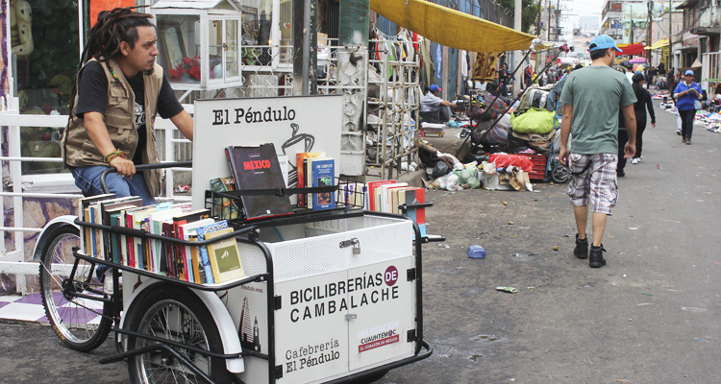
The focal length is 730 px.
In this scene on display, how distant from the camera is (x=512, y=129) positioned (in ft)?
42.2

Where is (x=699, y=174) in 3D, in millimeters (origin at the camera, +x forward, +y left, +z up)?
(13289, -6140, 322)

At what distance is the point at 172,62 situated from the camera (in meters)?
8.42

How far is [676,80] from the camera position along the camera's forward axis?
144 feet

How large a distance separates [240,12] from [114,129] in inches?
208

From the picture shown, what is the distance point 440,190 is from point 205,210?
27.7ft

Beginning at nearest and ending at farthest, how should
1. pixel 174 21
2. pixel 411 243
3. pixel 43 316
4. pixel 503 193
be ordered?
pixel 411 243 → pixel 43 316 → pixel 174 21 → pixel 503 193

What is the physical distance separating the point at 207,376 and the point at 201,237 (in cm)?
65

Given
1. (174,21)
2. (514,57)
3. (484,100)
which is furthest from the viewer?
(514,57)

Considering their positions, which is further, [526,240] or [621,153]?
[621,153]

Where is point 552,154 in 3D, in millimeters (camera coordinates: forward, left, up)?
(12281, -3212, 636)

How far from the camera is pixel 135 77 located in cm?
430

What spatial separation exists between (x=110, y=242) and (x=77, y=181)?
0.93 meters

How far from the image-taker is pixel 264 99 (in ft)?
12.2

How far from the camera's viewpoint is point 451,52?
33375 mm

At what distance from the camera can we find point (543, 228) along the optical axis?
8.54 m

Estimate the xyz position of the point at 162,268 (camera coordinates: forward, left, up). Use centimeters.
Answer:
(332, 89, -35)

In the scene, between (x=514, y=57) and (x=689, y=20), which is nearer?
(x=514, y=57)

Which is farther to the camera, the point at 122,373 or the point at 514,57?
the point at 514,57

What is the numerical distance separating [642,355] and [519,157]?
756 centimetres

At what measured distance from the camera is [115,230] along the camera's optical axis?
347 cm

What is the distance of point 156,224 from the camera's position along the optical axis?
3.31 m

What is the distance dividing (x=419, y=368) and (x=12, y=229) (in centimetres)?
317
